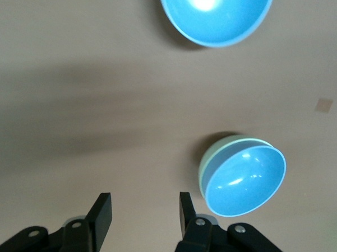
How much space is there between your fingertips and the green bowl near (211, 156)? 0.182 m
